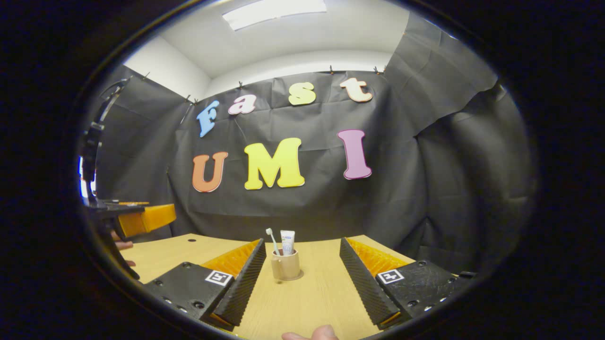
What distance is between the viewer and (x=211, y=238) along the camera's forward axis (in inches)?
29.23

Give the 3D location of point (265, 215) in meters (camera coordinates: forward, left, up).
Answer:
(0.788, 0.214, -0.255)

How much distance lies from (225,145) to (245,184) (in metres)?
0.387

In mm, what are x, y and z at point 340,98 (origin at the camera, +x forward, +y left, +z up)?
(951, -257, 620)

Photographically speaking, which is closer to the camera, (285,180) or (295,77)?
(285,180)

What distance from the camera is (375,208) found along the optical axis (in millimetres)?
744

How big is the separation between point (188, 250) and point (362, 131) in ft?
3.964

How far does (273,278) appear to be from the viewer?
352 mm

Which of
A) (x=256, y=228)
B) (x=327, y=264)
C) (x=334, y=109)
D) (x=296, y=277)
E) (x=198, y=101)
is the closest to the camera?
(x=296, y=277)

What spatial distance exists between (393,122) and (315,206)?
0.790 m

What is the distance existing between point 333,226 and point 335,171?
33.7 centimetres

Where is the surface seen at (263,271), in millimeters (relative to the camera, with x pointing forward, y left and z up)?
(398, 140, -368)

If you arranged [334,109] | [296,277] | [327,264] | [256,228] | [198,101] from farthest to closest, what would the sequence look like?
[198,101]
[334,109]
[256,228]
[327,264]
[296,277]

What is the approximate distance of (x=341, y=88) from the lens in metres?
0.977

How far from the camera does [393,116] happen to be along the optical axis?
834 mm

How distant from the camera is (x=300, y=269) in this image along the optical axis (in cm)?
41.9

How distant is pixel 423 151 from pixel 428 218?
471 millimetres

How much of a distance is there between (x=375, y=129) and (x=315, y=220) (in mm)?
701

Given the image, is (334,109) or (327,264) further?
(334,109)

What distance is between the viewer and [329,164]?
2.675 ft

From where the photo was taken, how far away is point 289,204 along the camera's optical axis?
79.0 centimetres

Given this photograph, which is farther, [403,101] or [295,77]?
[295,77]

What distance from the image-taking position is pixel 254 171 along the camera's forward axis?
882 millimetres
